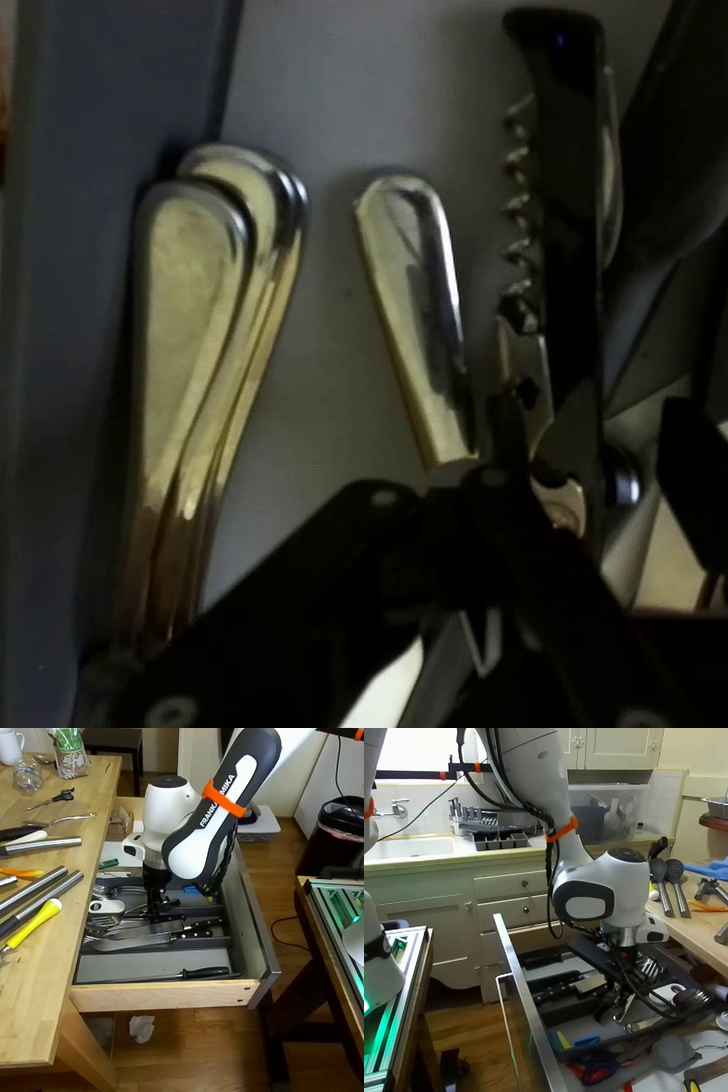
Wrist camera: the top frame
Q1. Estimate the real-world distance between the grey tray wall seen at 97,303 and the single metal handle seen at 413,303. Roughly is fine.
A1. about 0.07 m

Q2. Estimate the real-world distance between the black corkscrew seen at 568,233 and the point at 100,347. Roughly is fine.
A2. about 0.10 m

Q3. Estimate the real-world distance between the point at 157,214 and the point at 55,426. Roughly is fine.
A3. about 0.05 m

Q4. Estimate the real-world distance between the point at 259,93 and the point at 255,310. Roughly is fine.
A4. about 0.05 m

